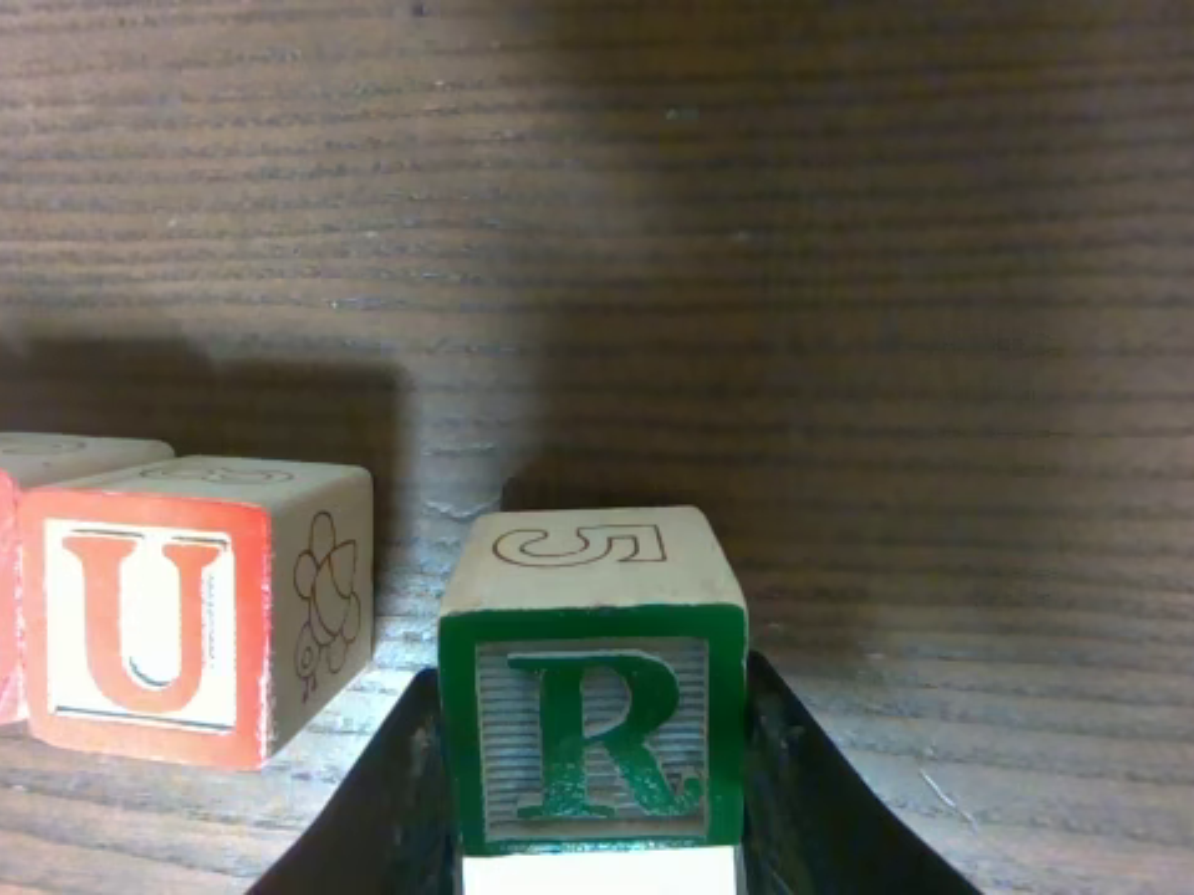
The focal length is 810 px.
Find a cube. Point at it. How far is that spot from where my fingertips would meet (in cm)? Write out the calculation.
Where the fingertips would meet: pixel (570, 740), depth: about 9.5 cm
Cube: pixel (593, 605), depth: about 7.8 cm
Forward = object depth - fingertip depth = 7.8 - 9.5 = -1.7 cm
Right of the fingertips: about 0.2 cm
Down from the fingertips: about -1.9 cm
Straight-line distance = sqrt(forward^2 + right^2 + down^2) = sqrt((-1.7)^2 + 0.2^2 + (-1.9)^2) = 2.6 cm
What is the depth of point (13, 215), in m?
0.118
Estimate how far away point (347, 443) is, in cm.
11.4
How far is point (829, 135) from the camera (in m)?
0.101
